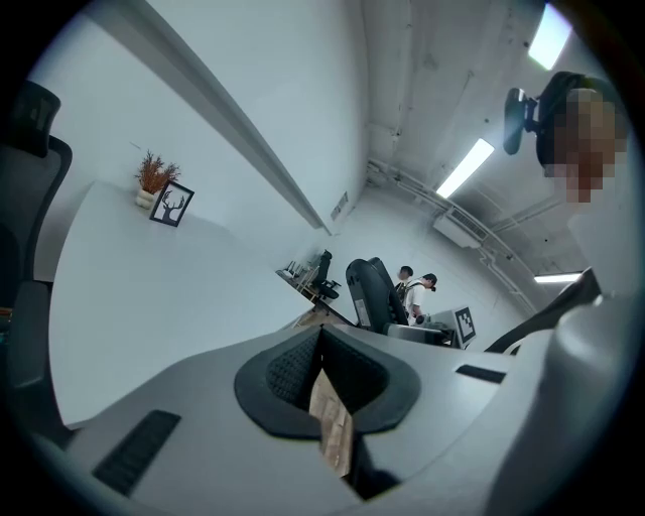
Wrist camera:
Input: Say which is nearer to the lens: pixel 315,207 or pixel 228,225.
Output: Pixel 228,225.
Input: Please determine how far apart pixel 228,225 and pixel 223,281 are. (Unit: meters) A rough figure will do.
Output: About 0.9 m.
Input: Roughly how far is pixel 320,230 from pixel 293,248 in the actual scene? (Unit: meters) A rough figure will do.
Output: Around 0.7 m.
